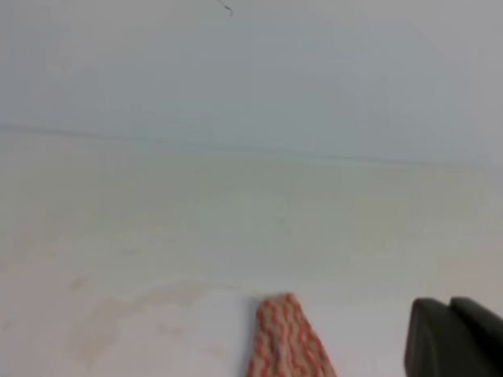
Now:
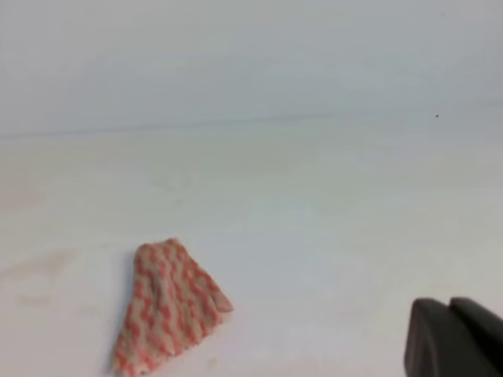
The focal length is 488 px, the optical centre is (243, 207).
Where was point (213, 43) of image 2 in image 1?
[354, 88]
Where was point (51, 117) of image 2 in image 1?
[190, 131]
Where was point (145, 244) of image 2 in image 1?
[266, 300]
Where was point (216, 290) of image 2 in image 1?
[325, 360]
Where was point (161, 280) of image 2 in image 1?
[280, 345]
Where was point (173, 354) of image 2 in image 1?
out of view
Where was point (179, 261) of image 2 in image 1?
[295, 323]
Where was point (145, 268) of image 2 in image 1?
[266, 326]
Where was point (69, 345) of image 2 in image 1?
out of view
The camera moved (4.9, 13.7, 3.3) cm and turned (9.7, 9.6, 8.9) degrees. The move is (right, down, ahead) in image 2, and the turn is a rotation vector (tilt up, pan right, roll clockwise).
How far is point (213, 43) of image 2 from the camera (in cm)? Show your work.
In image 1: (354, 88)
Lens distortion: small
Corrected for the turn = (354, 88) rotated by (-9.7, -9.6, -8.9) degrees = (256, 166)
Parallax in y = 166 - 43 = 123 px
Pixels from centre = 166 - 207 = -41 px
Depth = (focal length · move down - pixels from centre · move ahead) / parallax = (488 · 13.7 - (-41) · 3.3) / 123 = (6685.6 - (-135.3)) / 123 = 6820.9 / 123 = 55.5 cm
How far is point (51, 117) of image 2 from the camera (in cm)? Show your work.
In image 1: (190, 131)
Lens distortion: small
Corrected for the turn = (190, 131) rotated by (-9.7, -9.6, -8.9) degrees = (101, 229)
Parallax in y = 229 - 117 = 112 px
Pixels from centre = 229 - 207 = 22 px
Depth = (focal length · move down - pixels from centre · move ahead) / parallax = (488 · 13.7 - 22 · 3.3) / 112 = (6685.6 - 72.6) / 112 = 6613 / 112 = 59.0 cm
